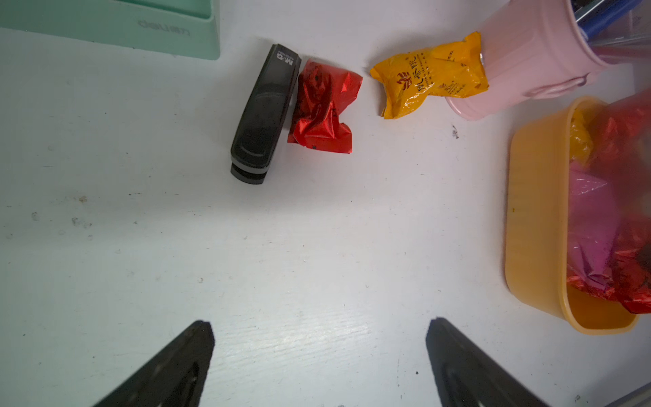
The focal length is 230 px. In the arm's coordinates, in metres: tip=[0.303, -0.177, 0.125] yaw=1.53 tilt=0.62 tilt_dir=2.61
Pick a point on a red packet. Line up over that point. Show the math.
Red packet: at (329, 85)
Spot straight below the gripper: (281, 269)
Error right in the picture ≈ 0.030 m
Error up in the picture ≈ 0.144 m
Picture right, in the arm's axes = (cos(yaw), sin(yaw)) = (cos(1.53), sin(1.53)) = (0.041, 0.999)
Picture up, in the arm's axes = (-sin(yaw), cos(yaw)) = (-0.999, 0.041)
Move = error right * picture right + error up * picture up = 0.030 * (0.041, 0.999) + 0.144 * (-0.999, 0.041) = (-0.143, 0.036) m
Goal = tip + move = (0.303, -0.177) + (-0.143, 0.036) = (0.160, -0.141) m
Distance to move = sqrt((-0.143)^2 + 0.036^2) = 0.147 m
Lined up to begin with (within 0.02 m)? 0.147 >= 0.02, so no
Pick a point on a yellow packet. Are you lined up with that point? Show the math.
Yellow packet: at (441, 71)
Spot straight below the gripper: (281, 269)
Error right in the picture ≈ 0.141 m
Error up in the picture ≈ 0.173 m
Picture right, in the arm's axes = (cos(yaw), sin(yaw)) = (cos(1.53), sin(1.53)) = (0.041, 0.999)
Picture up, in the arm's axes = (-sin(yaw), cos(yaw)) = (-0.999, 0.041)
Move = error right * picture right + error up * picture up = 0.141 * (0.041, 0.999) + 0.173 * (-0.999, 0.041) = (-0.167, 0.148) m
Goal = tip + move = (0.303, -0.177) + (-0.167, 0.148) = (0.136, -0.029) m
Distance to move = sqrt((-0.167)^2 + 0.148^2) = 0.223 m
Lined up (within 0.02 m)? 0.223 >= 0.02, so no
